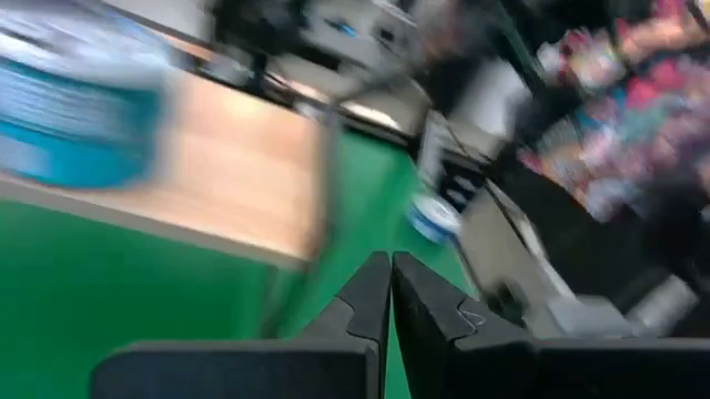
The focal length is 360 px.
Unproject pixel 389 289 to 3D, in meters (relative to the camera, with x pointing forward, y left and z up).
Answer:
(0.082, -0.007, -0.020)

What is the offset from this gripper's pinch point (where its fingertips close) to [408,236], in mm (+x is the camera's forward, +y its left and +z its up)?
(434, -66, -31)

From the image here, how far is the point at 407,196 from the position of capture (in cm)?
63.7

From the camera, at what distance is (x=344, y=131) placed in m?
0.726

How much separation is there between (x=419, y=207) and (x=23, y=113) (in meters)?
0.476

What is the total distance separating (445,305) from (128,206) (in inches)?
7.08

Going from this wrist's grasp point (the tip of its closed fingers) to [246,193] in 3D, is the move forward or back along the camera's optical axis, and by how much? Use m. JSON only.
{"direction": "forward", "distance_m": 0.122}

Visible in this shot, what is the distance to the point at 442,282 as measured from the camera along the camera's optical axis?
0.082 meters

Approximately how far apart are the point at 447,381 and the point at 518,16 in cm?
36.2

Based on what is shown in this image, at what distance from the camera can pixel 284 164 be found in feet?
0.912

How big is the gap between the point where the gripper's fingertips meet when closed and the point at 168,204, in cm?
14.6

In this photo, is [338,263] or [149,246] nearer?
[149,246]

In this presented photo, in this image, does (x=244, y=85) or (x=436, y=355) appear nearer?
(x=436, y=355)

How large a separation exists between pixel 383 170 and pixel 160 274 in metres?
0.433

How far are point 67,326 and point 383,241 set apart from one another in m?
0.351

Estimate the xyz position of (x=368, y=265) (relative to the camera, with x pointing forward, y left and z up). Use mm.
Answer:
(93, -3, -16)

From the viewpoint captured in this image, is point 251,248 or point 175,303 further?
point 175,303

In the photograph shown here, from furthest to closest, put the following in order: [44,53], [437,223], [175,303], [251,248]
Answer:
[437,223] > [175,303] > [251,248] > [44,53]

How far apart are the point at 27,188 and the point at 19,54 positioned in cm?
6.5

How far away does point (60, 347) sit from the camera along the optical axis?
25.0cm

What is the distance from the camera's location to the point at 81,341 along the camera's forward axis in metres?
0.259

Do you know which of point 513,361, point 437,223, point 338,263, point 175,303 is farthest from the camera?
point 437,223

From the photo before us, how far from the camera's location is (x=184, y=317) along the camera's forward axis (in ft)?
0.999

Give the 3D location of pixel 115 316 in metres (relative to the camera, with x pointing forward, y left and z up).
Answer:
(0.282, 0.192, -0.090)

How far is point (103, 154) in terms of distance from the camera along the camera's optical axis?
0.178m

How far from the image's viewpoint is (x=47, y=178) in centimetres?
17.6

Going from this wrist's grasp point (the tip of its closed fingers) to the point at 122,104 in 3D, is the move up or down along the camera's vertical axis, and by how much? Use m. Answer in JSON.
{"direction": "up", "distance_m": 0.066}
